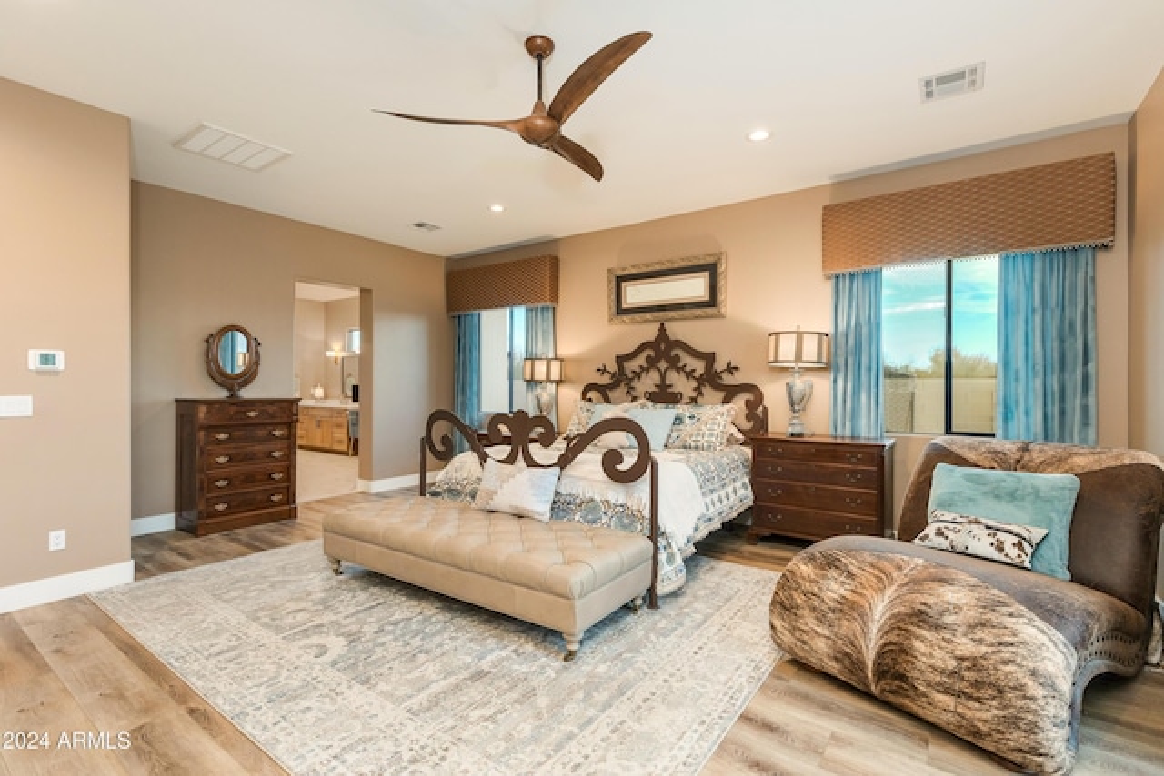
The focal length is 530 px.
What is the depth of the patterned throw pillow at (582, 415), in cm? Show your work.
Edges: (588, 399), (573, 436)
Real size ≈ 39.9 cm
Size in pixels = √((588 - 573)² + (436 - 399)²) = 40 px
Depth = focal length · real size / size in pixels = 530 · 39.9 / 40 = 528.7 cm
